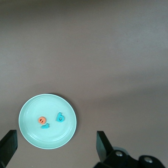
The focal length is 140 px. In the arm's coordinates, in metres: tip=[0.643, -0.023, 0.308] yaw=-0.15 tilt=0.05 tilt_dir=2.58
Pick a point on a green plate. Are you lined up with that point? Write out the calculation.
Green plate: at (59, 138)
Where the gripper would land: (66, 92)
Error right in the picture ≈ -0.027 m
Error up in the picture ≈ -0.167 m
Picture right, in the arm's axes = (cos(yaw), sin(yaw)) = (cos(-0.15), sin(-0.15)) = (0.989, -0.149)
Picture up, in the arm's axes = (-sin(yaw), cos(yaw)) = (0.149, 0.989)
Move = error right × picture right + error up × picture up = -0.027 × (0.989, -0.149) + (-0.167) × (0.149, 0.989) = (-0.052, -0.161) m
Goal = tip + move = (0.643, -0.023) + (-0.052, -0.161) = (0.591, -0.184) m
Length of the move = √((-0.052)² + (-0.161)²) = 0.169 m
Lined up (within 0.02 m)? 0.169 ≥ 0.02, so no
